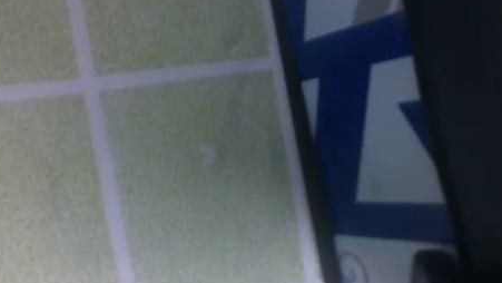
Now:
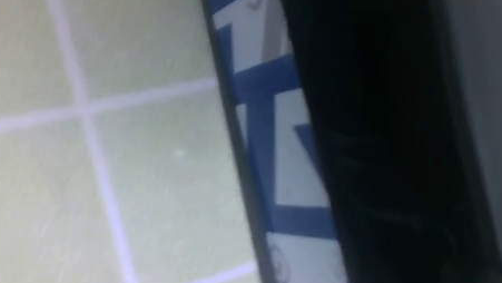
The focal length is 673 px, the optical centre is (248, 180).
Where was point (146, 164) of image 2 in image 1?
[163, 163]
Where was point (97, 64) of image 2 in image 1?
[110, 27]
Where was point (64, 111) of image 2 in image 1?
[63, 86]
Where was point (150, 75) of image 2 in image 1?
[176, 49]
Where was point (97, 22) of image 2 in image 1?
out of view
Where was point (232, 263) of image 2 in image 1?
out of view
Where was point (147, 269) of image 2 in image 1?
out of view
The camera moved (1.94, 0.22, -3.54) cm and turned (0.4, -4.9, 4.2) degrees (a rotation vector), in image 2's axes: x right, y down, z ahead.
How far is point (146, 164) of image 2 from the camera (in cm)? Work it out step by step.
Match in image 1: (163, 163)
Lens distortion: small
Corrected for the turn = (163, 163) rotated by (-0.4, 4.9, -4.2) degrees = (220, 172)
Parallax in x = 220 - 146 = 74 px
Pixels from centre = 220 - 248 = -28 px
Depth = (focal length × move right - pixels from centre × move ahead) / parallax = (673 × 1.94 - (-28) × (-3.54)) / 74 = (1305.62 - 99.12) / 74 = 1206.5 / 74 = 16.3 cm
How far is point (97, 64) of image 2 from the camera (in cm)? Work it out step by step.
Match in image 1: (110, 27)
Lens distortion: small
Corrected for the turn = (110, 27) rotated by (-0.4, 4.9, -4.2) degrees = (159, 42)
Parallax in x = 159 - 97 = 62 px
Pixels from centre = 159 - 248 = -89 px
Depth = (focal length × move right - pixels from centre × move ahead) / parallax = (673 × 1.94 - (-89) × (-3.54)) / 62 = (1305.62 - 315.06) / 62 = 990.56 / 62 = 16.0 cm
